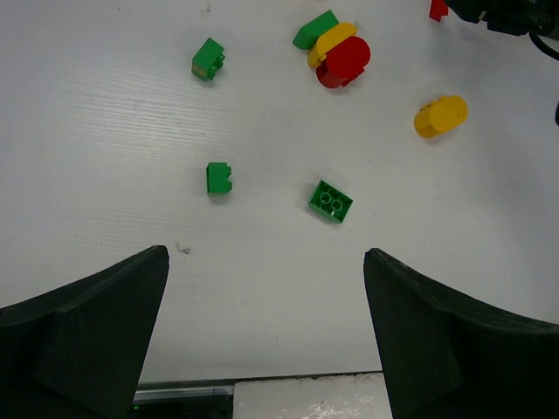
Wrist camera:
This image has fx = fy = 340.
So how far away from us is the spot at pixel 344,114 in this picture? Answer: 42.4 cm.
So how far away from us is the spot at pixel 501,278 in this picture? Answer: 47.7 cm.
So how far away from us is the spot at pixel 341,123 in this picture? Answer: 42.2 cm.
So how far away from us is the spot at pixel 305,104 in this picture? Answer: 41.0 cm.
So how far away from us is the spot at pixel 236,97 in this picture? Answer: 38.8 cm.
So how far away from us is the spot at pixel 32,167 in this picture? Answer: 32.9 cm.
